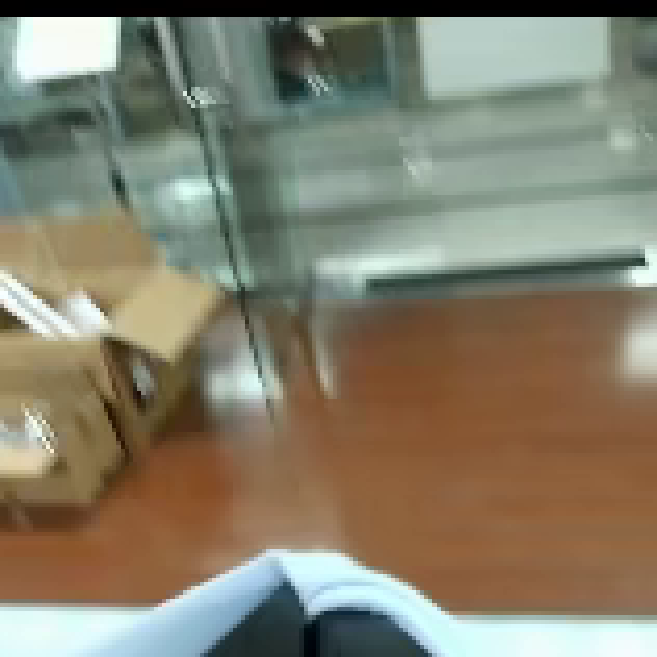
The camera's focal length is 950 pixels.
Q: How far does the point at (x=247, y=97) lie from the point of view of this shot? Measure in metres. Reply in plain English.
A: The camera is separated from the point at (x=247, y=97) by 2.683 metres.
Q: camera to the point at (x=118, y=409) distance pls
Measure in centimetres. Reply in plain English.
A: The estimated depth of the point at (x=118, y=409) from the camera is 253.3 centimetres.
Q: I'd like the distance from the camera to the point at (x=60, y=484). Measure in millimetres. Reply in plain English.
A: The range from the camera to the point at (x=60, y=484) is 2371 millimetres.
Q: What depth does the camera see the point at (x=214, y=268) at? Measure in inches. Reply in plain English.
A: The camera sees the point at (x=214, y=268) at a depth of 111.0 inches.
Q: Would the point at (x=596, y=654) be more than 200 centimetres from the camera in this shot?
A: No
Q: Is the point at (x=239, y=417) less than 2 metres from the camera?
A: No
